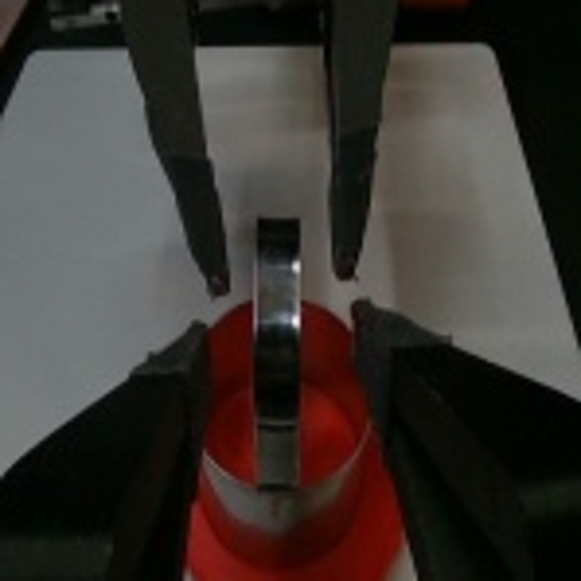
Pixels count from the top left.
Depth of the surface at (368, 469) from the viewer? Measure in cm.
18.7 cm
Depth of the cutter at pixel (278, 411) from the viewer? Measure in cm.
14.6 cm
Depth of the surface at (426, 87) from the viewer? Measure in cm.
31.6 cm
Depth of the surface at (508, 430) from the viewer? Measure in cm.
8.7 cm
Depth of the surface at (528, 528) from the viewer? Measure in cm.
7.4 cm
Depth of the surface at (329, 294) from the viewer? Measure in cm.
24.6 cm
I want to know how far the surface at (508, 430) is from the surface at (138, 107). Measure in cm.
26.9 cm
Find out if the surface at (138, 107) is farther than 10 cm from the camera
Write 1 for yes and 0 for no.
1
